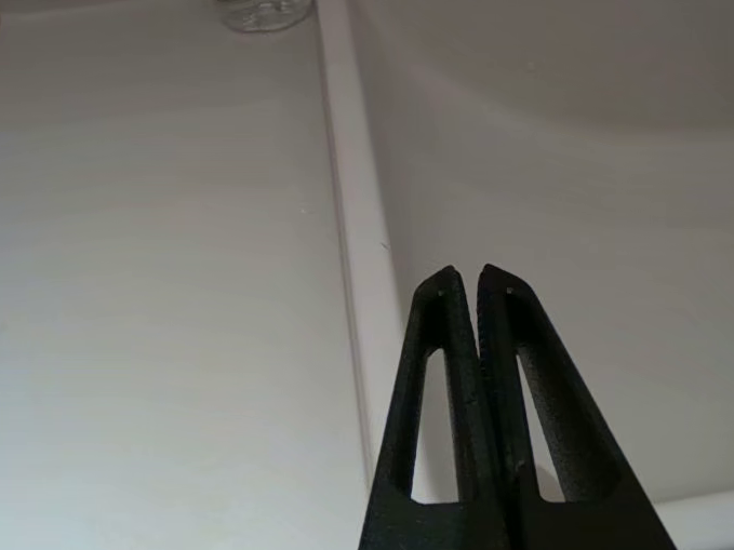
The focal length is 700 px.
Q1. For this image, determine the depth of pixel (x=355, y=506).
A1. 25.2 cm

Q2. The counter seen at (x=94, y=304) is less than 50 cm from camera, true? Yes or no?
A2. Yes

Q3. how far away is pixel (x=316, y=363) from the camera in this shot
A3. 29.6 cm

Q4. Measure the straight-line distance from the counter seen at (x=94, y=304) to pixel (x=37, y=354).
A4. 3.4 cm

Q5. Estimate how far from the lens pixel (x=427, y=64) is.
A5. 41.7 cm

